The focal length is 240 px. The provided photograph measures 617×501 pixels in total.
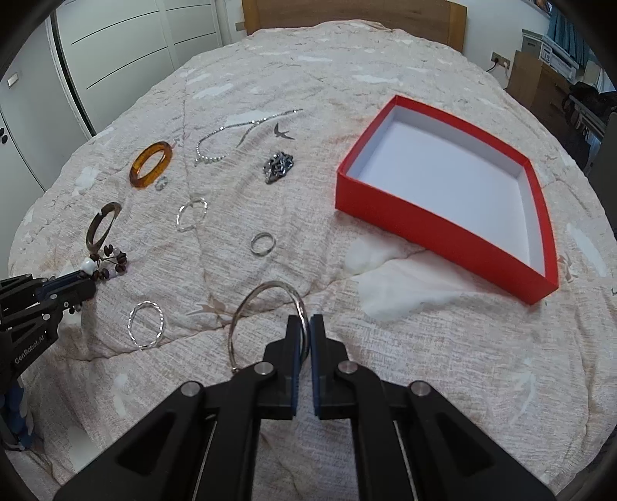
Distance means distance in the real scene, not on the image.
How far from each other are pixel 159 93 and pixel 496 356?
3.203 feet

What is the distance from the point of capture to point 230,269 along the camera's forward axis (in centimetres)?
17.5

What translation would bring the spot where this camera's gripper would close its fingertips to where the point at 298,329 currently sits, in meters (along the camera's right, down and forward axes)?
(-0.004, -0.005, -0.024)

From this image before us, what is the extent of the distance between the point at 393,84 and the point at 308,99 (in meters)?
0.231

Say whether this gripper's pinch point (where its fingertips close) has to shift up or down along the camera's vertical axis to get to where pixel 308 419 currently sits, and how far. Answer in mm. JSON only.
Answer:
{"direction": "down", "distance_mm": 56}

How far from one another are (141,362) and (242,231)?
140 millimetres

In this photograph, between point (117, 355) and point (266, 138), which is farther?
point (266, 138)

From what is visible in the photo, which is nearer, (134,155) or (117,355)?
(117,355)

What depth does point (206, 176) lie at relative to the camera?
228mm

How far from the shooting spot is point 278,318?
0.502 feet

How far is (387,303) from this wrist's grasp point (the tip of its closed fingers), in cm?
5.4

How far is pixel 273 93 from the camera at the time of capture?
1.140ft

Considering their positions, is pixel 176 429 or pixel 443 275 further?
pixel 443 275

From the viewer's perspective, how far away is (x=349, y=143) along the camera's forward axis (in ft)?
0.778

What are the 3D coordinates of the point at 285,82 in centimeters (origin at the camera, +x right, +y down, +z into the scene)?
(-3.9, -36.1, 38.4)

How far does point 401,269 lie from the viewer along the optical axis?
0.156 meters

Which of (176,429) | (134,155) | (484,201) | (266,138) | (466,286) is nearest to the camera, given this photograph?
(176,429)

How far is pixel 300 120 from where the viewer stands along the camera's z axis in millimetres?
270

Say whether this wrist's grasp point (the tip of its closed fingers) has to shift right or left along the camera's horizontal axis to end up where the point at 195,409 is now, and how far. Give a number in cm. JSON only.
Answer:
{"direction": "left", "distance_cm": 3.2}

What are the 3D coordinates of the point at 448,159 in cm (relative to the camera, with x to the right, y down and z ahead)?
(16.9, -11.8, 22.4)

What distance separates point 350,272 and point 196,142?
0.267 m

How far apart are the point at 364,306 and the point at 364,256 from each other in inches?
1.50

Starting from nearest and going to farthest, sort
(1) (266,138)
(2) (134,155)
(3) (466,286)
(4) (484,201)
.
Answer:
(3) (466,286)
(4) (484,201)
(1) (266,138)
(2) (134,155)

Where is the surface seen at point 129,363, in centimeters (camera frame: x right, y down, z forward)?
(-14.4, 8.5, 14.1)

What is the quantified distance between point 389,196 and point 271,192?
109mm

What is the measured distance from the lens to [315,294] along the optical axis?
15.7cm

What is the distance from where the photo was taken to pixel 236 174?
22.4 cm
